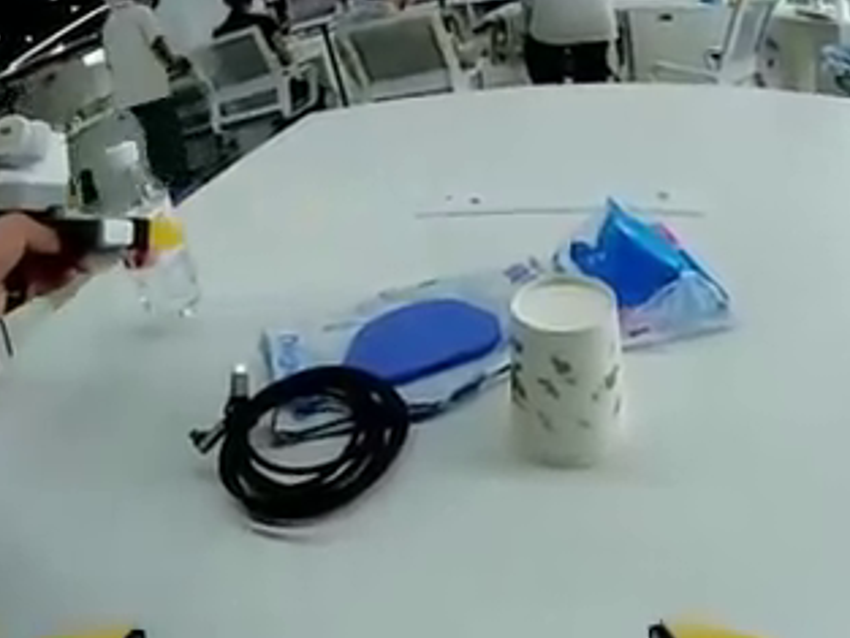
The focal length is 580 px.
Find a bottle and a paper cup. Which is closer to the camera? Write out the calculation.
Bottle: at (169, 286), depth ≈ 48.9 cm
Paper cup: at (566, 348), depth ≈ 25.7 cm
Comparison: 25.7 < 48.9
Closer to the camera: paper cup
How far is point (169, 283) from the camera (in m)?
0.488
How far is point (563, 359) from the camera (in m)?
0.260
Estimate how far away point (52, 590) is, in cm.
29.6
